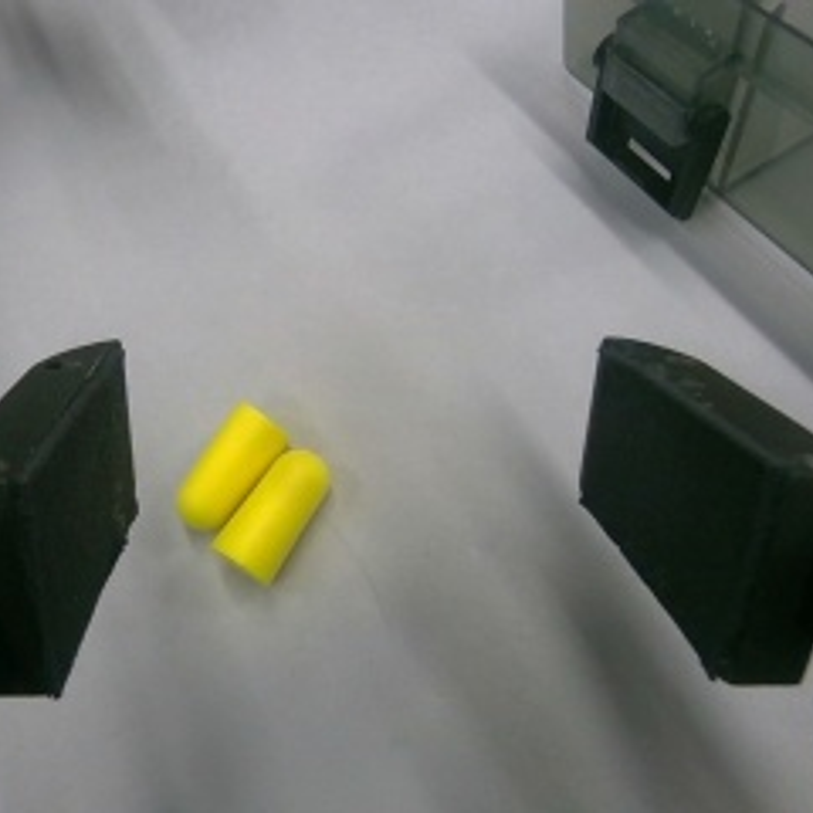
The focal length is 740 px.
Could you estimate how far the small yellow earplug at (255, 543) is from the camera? Roughly 12.6cm.
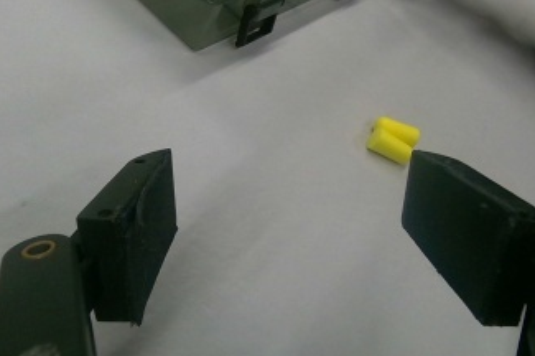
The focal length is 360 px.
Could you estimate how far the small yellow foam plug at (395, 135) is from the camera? Roughly 19.8cm.
